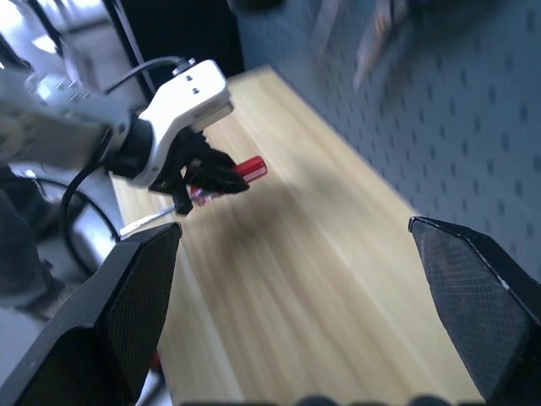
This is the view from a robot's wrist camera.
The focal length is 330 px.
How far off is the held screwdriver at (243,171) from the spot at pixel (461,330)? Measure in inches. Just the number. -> 11.1
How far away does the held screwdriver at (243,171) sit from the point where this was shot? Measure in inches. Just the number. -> 13.6
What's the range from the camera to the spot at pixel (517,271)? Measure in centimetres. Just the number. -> 6.7
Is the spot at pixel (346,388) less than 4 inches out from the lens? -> No.
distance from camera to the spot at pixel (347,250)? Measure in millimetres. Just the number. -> 334
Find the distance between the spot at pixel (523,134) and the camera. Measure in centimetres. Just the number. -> 21.2
